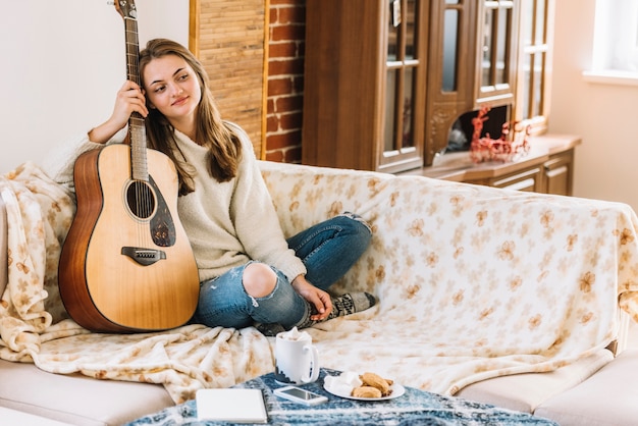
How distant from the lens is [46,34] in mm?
2906

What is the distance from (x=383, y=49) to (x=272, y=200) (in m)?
0.92

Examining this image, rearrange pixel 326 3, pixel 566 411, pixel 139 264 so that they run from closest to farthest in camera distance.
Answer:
1. pixel 566 411
2. pixel 139 264
3. pixel 326 3

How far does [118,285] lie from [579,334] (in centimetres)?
115

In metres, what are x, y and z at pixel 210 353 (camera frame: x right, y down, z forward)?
(-0.25, 0.33, 2.39)

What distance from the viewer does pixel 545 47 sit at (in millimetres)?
4980

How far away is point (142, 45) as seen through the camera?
10.7ft

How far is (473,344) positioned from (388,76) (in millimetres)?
1514

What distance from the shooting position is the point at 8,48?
2.81m

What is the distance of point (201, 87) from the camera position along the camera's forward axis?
9.33 ft

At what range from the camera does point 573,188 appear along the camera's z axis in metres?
5.34

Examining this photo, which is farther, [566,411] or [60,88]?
[60,88]

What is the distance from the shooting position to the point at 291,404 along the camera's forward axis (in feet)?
6.28

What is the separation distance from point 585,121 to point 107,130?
3269 millimetres

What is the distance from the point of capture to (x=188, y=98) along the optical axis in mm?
2756

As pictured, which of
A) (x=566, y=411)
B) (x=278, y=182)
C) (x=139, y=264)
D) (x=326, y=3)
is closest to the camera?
(x=566, y=411)

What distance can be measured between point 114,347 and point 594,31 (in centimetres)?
355

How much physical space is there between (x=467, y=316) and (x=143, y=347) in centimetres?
87

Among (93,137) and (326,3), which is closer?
(93,137)

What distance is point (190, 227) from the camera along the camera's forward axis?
2.81 metres

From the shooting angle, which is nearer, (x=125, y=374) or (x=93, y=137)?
(x=125, y=374)

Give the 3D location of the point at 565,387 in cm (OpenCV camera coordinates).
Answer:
(56, 40, 233)

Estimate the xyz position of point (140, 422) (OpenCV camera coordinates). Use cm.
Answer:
(-32, 37, 183)
